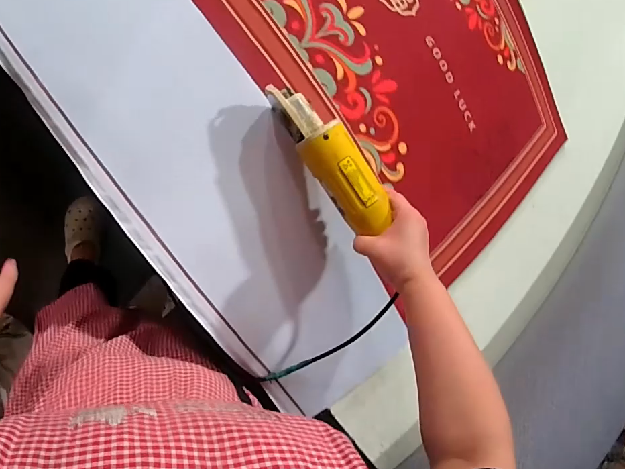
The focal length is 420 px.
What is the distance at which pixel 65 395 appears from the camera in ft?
1.222

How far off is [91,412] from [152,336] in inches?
15.75

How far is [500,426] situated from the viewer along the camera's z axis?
330mm

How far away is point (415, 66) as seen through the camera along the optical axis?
1.911ft

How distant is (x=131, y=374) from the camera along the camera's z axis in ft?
1.384

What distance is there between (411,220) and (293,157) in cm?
16.7

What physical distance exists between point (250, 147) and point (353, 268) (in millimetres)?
220

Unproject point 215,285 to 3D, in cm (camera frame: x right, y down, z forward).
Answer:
(-11.9, 6.3, 50.4)

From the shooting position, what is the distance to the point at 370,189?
453 mm

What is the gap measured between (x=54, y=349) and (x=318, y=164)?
45.6 cm

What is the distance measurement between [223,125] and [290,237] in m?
0.164

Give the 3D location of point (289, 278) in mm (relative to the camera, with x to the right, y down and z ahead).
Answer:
(-30, 58, 542)

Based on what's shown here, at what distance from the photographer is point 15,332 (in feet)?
3.047

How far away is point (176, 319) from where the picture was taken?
0.782 meters

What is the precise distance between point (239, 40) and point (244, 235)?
243 millimetres

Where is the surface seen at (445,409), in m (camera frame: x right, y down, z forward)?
(0.134, 0.160, 0.354)

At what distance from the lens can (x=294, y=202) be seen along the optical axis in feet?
1.719

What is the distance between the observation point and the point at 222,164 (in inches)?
19.13
